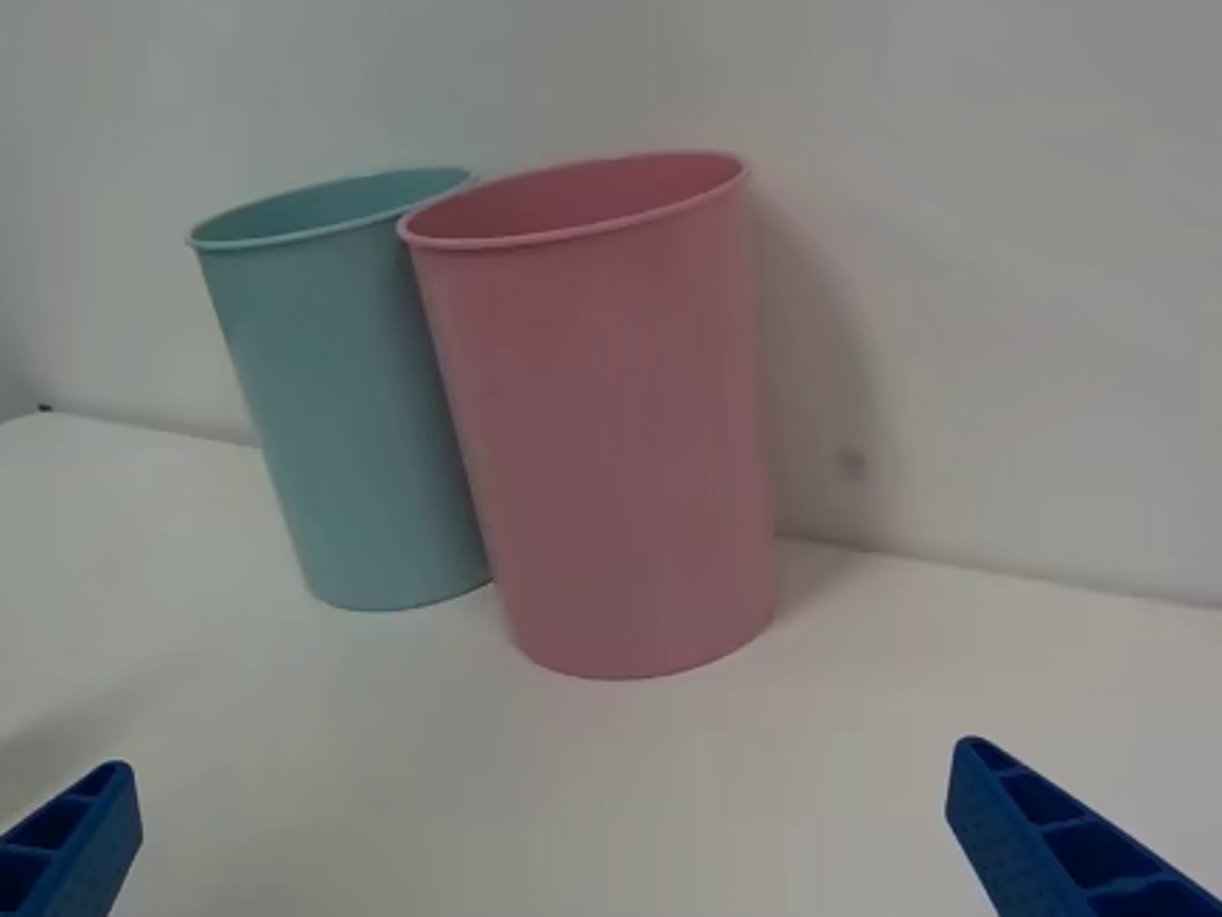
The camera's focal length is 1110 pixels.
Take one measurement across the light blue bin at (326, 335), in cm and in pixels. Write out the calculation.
Physical span ≈ 26.3 cm
Opposite edges: (329, 184), (348, 607)
Span in the image = √((348 − 329)² + (607 − 184)²) = 423 px
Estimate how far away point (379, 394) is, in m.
0.576
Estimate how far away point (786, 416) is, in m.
0.604
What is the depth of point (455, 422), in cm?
59.2
